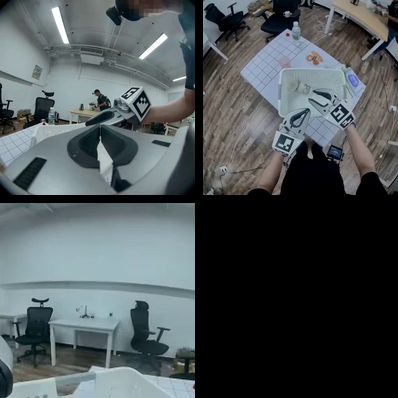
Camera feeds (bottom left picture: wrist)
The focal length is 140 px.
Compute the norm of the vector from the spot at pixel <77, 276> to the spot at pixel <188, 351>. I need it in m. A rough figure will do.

roughly 2.62m

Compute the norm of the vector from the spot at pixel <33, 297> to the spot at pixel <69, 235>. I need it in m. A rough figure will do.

roughly 1.59m

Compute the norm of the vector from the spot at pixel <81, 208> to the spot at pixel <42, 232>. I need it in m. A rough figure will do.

roughly 0.98m

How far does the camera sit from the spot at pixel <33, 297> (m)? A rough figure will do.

3.17m.

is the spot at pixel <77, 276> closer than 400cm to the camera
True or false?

True.

